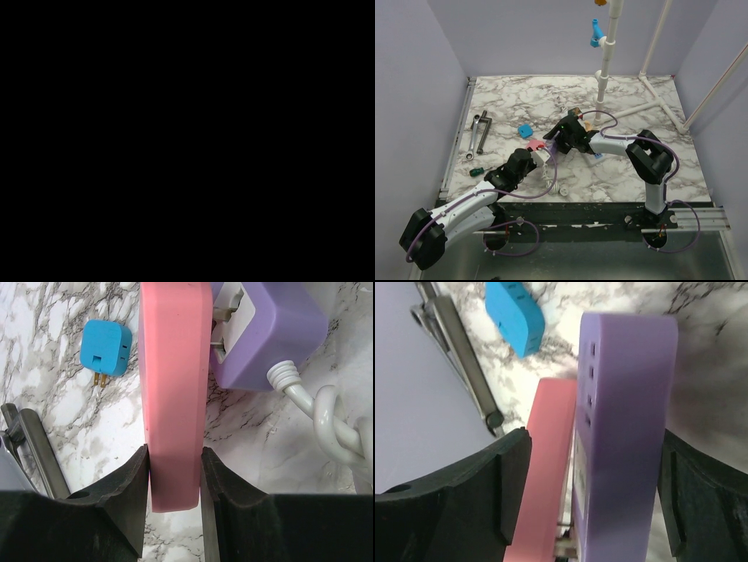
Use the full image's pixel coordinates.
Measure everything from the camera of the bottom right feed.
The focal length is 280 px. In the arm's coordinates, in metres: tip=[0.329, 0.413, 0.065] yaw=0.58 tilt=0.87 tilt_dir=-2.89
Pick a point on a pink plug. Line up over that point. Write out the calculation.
Pink plug: at (546, 460)
Spot straight below the gripper: (649, 397)
Error right in the picture ≈ -0.021 m
Error up in the picture ≈ -0.025 m
Picture right, in the arm's axes = (cos(yaw), sin(yaw)) = (cos(0.58), sin(0.58)) = (0.836, 0.548)
Picture up, in the arm's axes = (-sin(yaw), cos(yaw)) = (-0.548, 0.836)
Move = error right × picture right + error up × picture up = -0.021 × (0.836, 0.548) + (-0.025) × (-0.548, 0.836) = (-0.004, -0.032) m
Goal = tip + move = (0.329, 0.413) + (-0.004, -0.032) = (0.325, 0.381) m
Length of the move = √((-0.004)² + (-0.032)²) = 0.032 m
Lined up already (within 0.02 m)? 0.032 ≥ 0.02, so no
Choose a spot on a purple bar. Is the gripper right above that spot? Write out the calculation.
Purple bar: at (625, 438)
Spot straight below the gripper: (649, 397)
Error right in the picture ≈ 0.033 m (as if seen from straight overhead; perspective puts the point's pixel left of the landing spot)
Error up in the picture ≈ 0.026 m (as if seen from straight overhead; perspective puts the point's pixel below the landing spot)
Picture right, in the arm's axes = (cos(yaw), sin(yaw)) = (cos(0.58), sin(0.58)) = (0.836, 0.548)
Picture up, in the arm's axes = (-sin(yaw), cos(yaw)) = (-0.548, 0.836)
Move = error right × picture right + error up × picture up = 0.033 × (0.836, 0.548) + 0.026 × (-0.548, 0.836) = (0.013, 0.040) m
Goal = tip + move = (0.329, 0.413) + (0.013, 0.040) = (0.342, 0.453) m
Length of the move = √(0.013² + 0.040²) = 0.042 m
Lined up (within 0.02 m)? 0.042 ≥ 0.02, so no
